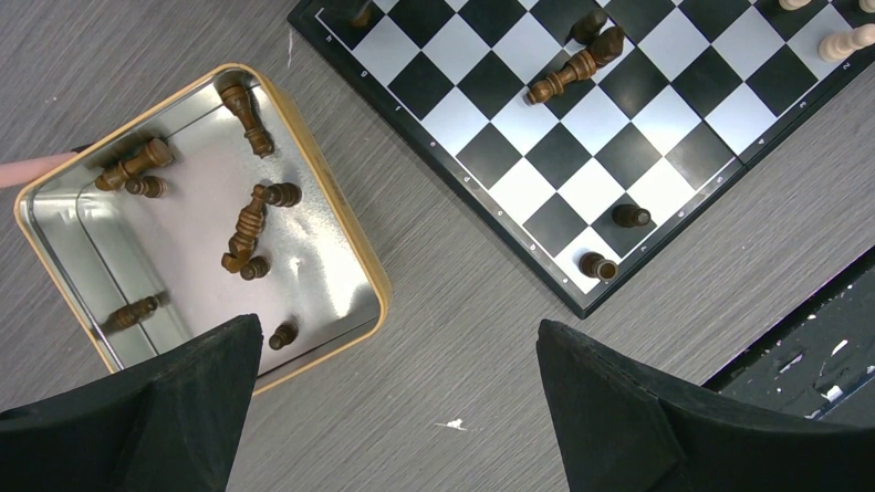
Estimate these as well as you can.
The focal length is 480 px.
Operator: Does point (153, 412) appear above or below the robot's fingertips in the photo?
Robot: Point (153, 412) appears below the robot's fingertips in the photo.
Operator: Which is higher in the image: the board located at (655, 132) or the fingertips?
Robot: The board located at (655, 132) is higher in the image.
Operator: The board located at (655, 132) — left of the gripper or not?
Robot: nope
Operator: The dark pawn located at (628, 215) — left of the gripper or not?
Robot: nope
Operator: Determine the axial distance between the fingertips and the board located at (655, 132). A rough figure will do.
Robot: About 18 cm, forward only.
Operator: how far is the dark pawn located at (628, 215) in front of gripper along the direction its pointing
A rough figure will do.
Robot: 14 cm in the pointing direction.
